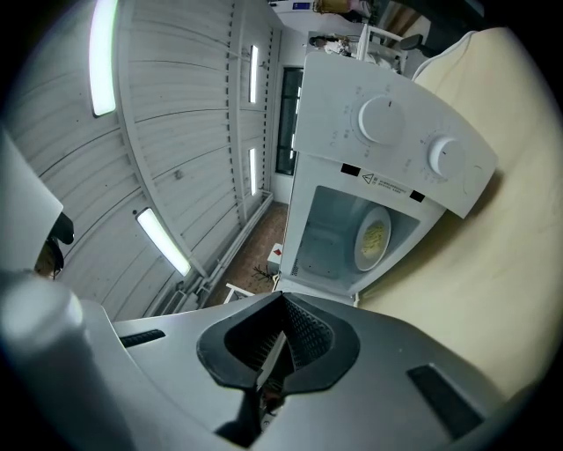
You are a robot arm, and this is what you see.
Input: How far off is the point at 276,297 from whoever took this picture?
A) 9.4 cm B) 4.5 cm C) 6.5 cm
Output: A
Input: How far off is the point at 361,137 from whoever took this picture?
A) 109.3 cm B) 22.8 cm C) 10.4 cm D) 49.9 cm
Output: C
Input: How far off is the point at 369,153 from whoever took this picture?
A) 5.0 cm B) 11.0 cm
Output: B
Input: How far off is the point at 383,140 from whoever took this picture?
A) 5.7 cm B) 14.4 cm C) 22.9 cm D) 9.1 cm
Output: D
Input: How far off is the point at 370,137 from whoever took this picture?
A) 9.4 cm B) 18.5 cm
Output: A
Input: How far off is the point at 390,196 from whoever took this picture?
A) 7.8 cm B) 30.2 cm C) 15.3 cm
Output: C
